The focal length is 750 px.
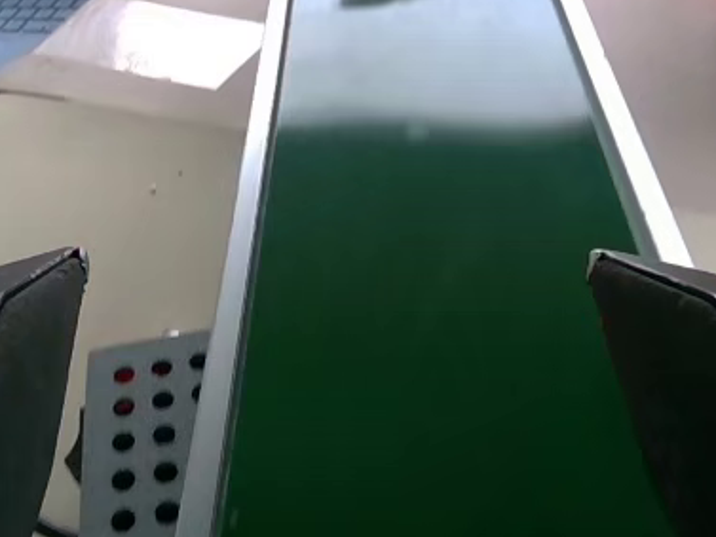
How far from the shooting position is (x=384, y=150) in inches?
6.95

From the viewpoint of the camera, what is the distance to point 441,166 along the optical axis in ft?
0.56

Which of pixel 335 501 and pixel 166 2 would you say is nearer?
pixel 335 501

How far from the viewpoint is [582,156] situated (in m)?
0.17

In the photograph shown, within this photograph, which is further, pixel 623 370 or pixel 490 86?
pixel 490 86

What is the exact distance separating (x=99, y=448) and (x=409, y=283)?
0.243ft

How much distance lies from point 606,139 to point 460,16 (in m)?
0.07

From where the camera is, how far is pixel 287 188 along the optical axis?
0.551 ft

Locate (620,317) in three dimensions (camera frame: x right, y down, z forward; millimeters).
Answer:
(33, 6, 100)

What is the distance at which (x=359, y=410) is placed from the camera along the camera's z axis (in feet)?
0.43

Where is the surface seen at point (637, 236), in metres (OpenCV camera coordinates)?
(0.055, -0.007, 0.155)

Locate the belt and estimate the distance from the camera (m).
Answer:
(430, 257), 0.153 m

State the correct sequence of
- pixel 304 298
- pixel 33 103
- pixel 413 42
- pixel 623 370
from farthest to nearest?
1. pixel 33 103
2. pixel 413 42
3. pixel 304 298
4. pixel 623 370

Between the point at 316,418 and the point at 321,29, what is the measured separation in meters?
0.13

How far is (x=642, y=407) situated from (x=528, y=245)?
2.60 inches

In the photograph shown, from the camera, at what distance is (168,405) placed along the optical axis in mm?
168

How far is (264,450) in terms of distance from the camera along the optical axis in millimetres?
125

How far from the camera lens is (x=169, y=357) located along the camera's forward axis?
0.568ft
